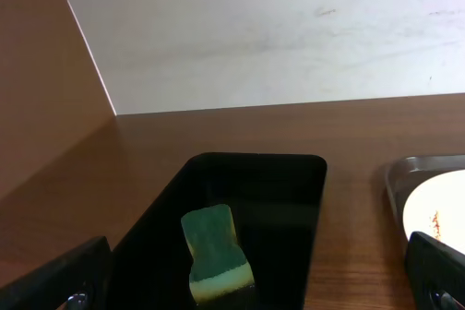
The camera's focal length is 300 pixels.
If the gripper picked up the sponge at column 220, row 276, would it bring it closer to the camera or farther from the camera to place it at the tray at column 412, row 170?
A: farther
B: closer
A

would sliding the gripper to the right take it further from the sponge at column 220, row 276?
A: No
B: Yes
B

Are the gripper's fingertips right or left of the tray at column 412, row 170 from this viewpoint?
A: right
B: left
B

